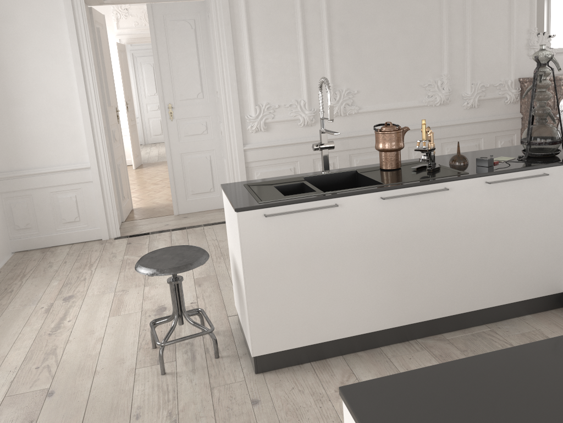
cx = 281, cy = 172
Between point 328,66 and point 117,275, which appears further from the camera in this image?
point 328,66

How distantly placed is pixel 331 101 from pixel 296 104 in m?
0.40

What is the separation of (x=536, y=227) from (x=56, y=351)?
2.89 m

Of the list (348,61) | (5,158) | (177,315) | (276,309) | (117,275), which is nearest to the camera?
(276,309)

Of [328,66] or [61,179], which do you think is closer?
[61,179]

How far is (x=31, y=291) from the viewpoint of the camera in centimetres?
385

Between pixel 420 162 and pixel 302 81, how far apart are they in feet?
8.21

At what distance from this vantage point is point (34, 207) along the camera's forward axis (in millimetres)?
4867

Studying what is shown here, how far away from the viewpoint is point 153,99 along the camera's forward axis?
44.8 ft

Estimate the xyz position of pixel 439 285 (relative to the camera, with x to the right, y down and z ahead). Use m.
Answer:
(0.87, 0.62, 2.66)

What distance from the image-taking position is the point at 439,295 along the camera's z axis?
2.68 metres

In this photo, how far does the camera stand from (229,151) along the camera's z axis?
5231 mm

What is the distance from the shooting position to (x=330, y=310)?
8.32 ft

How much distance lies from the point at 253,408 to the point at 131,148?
784cm

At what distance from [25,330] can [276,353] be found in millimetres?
1805

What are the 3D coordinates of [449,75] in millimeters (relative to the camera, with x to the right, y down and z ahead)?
(1952, -1123, 5649)

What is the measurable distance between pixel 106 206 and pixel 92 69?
1391 millimetres

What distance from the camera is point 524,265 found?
277cm

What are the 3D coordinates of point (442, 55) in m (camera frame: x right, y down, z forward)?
(1.87, -1.35, 5.62)

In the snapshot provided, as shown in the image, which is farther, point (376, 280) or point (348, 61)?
point (348, 61)

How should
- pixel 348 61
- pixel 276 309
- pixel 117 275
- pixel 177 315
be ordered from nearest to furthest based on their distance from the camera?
1. pixel 276 309
2. pixel 177 315
3. pixel 117 275
4. pixel 348 61

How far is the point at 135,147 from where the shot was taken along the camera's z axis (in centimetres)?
963

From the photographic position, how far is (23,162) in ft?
15.7
